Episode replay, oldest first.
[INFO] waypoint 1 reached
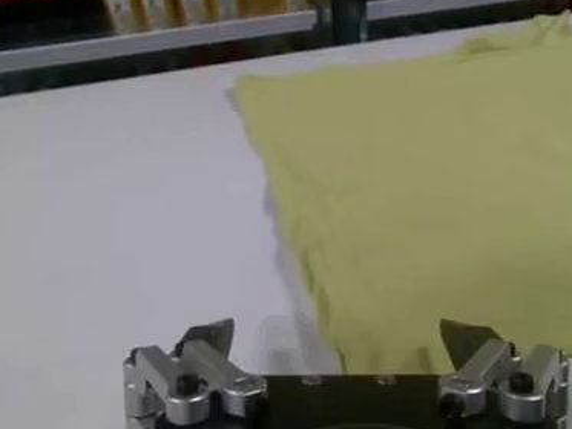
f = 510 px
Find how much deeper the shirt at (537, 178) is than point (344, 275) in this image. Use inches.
around 2.5 inches

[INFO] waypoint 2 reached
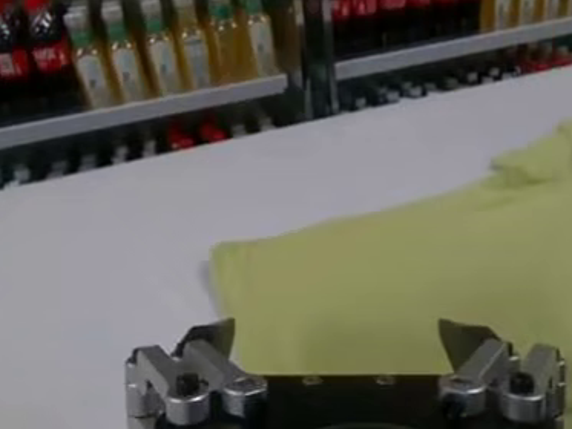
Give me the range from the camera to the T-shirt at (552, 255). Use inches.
around 14.9 inches

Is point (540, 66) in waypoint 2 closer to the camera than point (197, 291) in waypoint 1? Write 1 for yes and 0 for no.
0

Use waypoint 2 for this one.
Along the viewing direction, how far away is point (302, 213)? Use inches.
around 18.8 inches

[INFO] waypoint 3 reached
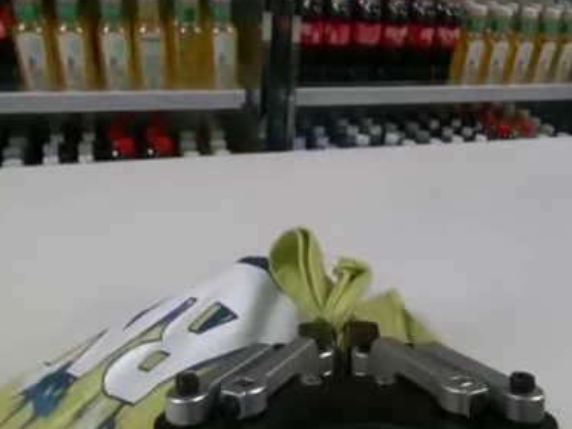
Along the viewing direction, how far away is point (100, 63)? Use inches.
around 40.2 inches

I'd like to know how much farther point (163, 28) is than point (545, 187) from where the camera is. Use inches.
around 16.8 inches

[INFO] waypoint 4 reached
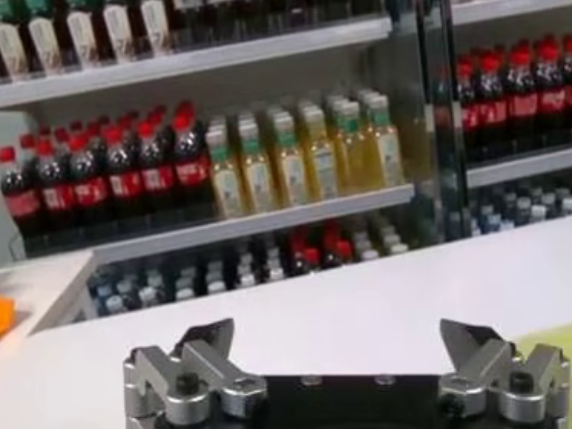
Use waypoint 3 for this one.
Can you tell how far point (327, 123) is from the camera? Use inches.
around 53.9 inches

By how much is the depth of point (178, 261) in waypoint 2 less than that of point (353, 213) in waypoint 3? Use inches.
3.0 inches

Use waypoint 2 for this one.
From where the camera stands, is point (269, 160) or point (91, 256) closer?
point (91, 256)

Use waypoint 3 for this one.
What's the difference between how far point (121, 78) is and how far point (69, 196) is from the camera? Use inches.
around 20.9 inches

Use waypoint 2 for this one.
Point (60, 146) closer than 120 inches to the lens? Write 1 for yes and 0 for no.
1

